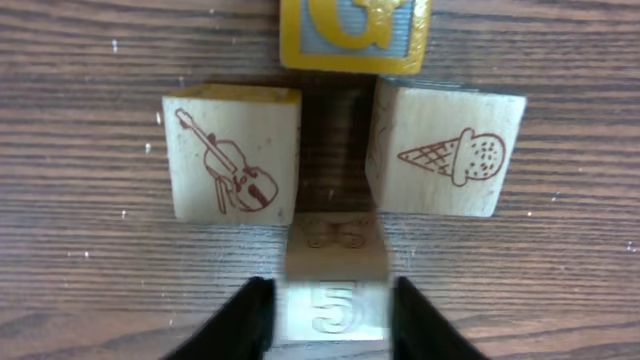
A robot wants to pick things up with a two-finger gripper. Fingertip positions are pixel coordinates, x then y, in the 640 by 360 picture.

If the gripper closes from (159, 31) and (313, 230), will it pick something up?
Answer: Yes

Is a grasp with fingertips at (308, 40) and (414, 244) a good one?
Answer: No

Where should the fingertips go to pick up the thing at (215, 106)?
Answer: [[163, 135], [340, 143]]

